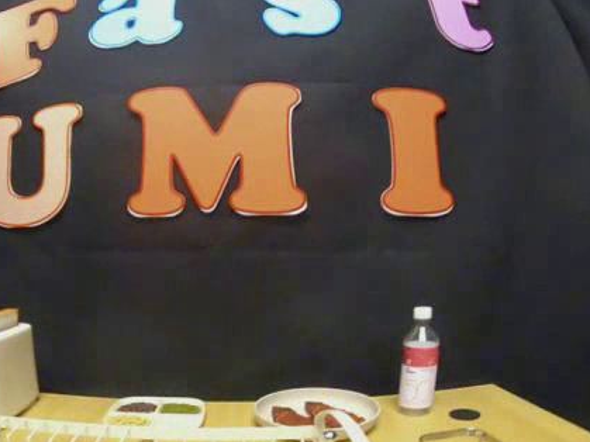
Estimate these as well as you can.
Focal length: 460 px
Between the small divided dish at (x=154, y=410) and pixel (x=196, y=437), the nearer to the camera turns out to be pixel (x=196, y=437).
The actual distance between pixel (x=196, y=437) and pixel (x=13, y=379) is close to 0.350 m.
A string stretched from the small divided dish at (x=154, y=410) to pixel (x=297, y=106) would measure 0.703 m.
